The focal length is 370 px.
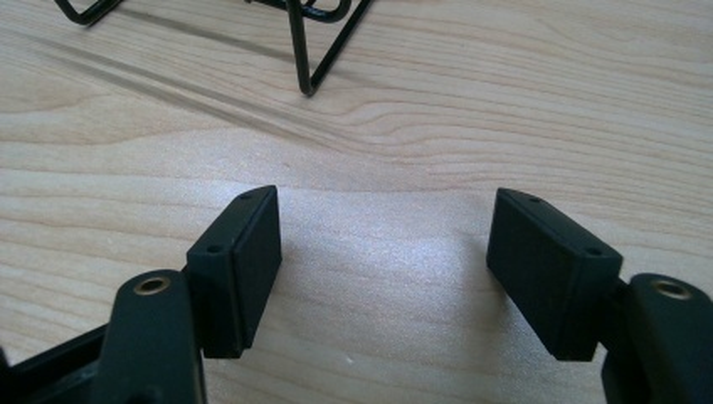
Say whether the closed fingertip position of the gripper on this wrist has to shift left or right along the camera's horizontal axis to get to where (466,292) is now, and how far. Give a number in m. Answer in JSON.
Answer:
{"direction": "right", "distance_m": 0.022}

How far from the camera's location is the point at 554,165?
0.404 feet

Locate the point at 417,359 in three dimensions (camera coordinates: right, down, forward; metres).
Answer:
(0.016, 0.040, 0.094)

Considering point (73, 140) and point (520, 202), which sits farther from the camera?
point (73, 140)

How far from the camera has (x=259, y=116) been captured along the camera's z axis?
0.434 feet

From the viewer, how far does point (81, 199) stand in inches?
4.54

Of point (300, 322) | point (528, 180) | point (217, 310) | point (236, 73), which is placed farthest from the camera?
point (236, 73)

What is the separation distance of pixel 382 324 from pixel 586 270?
52 millimetres

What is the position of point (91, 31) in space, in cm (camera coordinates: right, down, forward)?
(-11.3, -7.3, 15.5)

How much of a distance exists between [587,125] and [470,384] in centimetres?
10.1

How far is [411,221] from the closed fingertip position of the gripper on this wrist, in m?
0.008

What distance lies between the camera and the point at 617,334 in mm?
63

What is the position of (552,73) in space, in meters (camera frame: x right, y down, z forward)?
(0.078, -0.051, 0.145)

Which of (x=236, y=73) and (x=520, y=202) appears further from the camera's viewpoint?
(x=236, y=73)

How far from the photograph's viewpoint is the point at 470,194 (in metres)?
0.12

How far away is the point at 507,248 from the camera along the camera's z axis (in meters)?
0.08

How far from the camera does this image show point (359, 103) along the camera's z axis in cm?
13.6

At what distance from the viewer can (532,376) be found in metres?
0.09

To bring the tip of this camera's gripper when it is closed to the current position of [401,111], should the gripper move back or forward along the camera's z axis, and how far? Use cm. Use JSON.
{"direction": "forward", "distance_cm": 2.2}

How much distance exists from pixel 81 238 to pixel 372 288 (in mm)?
88

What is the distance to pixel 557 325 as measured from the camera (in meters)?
0.07

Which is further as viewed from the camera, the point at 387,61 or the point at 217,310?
the point at 387,61

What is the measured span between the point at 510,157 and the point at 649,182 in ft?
0.15

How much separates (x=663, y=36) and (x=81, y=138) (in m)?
0.24

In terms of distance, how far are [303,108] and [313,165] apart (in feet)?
0.09

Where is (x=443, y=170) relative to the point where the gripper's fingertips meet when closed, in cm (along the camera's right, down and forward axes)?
(2.0, -1.7, 0.9)

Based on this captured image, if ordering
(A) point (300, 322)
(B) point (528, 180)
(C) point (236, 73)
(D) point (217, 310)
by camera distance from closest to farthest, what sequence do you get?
(D) point (217, 310) → (A) point (300, 322) → (B) point (528, 180) → (C) point (236, 73)
